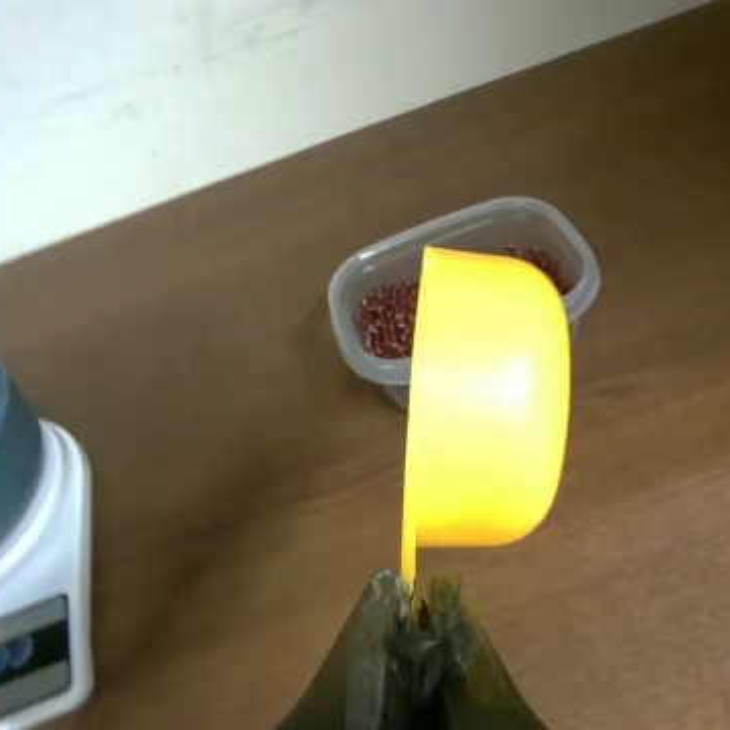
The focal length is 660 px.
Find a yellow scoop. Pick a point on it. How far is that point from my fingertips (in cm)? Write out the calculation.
Where the fingertips would meet: pixel (420, 606), depth ≈ 9.5 cm
Yellow scoop: pixel (489, 376), depth ≈ 9.4 cm
Forward = object depth − fingertip depth = 9.4 − 9.5 = -0.1 cm
Right of the fingertips ≈ 1.0 cm
Down from the fingertips ≈ -3.3 cm
Straight-line distance = √(forward² + right² + down²) = √((-0.1)² + 1.0² + (-3.3)²) = 3.4 cm
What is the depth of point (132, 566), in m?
0.41
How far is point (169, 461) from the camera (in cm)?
45.7
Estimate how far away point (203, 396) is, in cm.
49.1
